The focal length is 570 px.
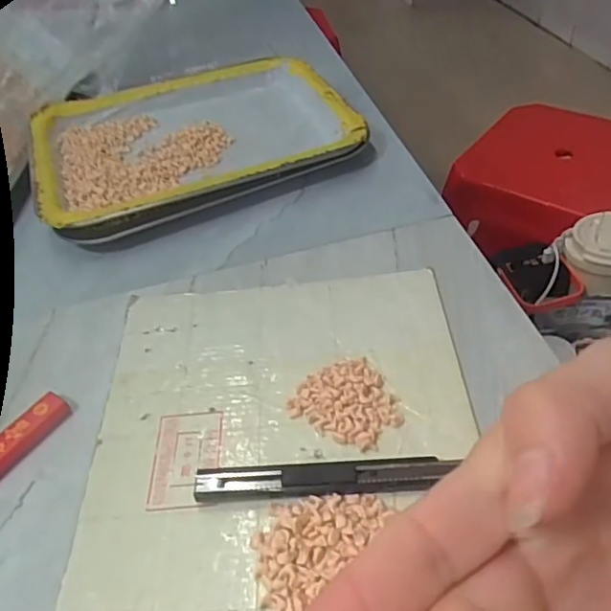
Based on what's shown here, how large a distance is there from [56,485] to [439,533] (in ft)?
0.782

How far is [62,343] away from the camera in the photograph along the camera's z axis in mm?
363

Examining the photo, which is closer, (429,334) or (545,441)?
(545,441)

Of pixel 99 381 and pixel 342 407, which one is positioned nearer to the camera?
pixel 342 407

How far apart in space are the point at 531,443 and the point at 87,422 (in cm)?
26.3

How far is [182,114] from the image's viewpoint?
523 millimetres

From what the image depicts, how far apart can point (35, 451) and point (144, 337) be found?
8.9cm

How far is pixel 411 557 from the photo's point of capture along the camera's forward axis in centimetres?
11.8

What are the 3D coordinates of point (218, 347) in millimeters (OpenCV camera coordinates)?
(-53, 25, 345)

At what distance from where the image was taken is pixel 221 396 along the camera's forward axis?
32.1 cm

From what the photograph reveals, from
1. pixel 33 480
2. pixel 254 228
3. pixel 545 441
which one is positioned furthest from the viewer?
pixel 254 228

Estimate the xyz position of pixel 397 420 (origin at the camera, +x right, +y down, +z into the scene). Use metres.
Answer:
(0.048, 0.060, 0.296)

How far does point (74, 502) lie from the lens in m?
0.287

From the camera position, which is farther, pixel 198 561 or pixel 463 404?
pixel 463 404

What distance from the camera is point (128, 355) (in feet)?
1.145

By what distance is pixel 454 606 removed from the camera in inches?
4.41

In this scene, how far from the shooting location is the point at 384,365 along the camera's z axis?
323 mm

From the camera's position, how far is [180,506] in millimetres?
276

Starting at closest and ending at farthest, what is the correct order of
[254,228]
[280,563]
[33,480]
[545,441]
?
1. [545,441]
2. [280,563]
3. [33,480]
4. [254,228]

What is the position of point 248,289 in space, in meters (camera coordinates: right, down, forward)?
(-0.038, -0.011, 0.378)

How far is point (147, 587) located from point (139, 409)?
99mm

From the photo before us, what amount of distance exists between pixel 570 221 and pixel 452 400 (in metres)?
0.658
